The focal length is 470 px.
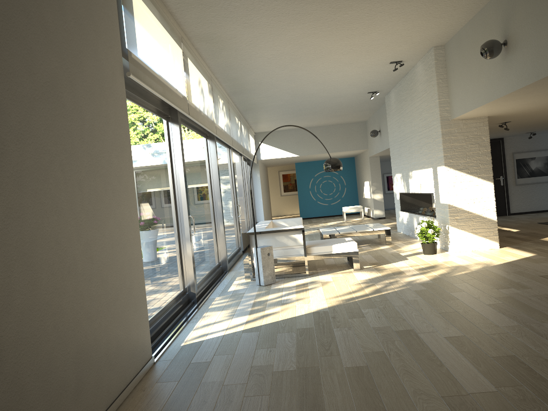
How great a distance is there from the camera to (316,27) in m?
5.66

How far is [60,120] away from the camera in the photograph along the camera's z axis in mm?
2373

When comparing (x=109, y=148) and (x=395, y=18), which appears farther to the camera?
(x=395, y=18)

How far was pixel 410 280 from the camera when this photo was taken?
5394 mm

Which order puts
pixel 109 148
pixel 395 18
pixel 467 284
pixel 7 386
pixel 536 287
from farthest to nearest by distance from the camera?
pixel 395 18 > pixel 467 284 > pixel 536 287 > pixel 109 148 > pixel 7 386

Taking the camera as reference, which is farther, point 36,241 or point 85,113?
point 85,113

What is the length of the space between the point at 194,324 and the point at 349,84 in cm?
616

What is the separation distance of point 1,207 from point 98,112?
3.82ft

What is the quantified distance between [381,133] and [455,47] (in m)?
5.79

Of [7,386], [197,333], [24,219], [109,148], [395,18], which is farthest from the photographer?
[395,18]

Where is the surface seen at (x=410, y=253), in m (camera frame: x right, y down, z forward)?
(2.12, 0.84, 7.34)

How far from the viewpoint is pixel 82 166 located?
2570mm

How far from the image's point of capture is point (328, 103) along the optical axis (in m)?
10.8

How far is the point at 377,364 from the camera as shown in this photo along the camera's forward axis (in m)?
2.98

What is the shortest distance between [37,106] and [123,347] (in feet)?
5.00

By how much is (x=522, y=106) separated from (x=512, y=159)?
6241 mm

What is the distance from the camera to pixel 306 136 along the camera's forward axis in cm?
1476

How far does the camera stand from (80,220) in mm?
2483

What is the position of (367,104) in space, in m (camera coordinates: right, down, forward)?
(2.27, -2.30, 11.46)

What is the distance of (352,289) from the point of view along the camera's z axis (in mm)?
5212

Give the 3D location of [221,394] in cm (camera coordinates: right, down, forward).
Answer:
(-30, 113, 276)

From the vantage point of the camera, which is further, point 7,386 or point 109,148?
point 109,148

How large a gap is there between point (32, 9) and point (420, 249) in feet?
22.1
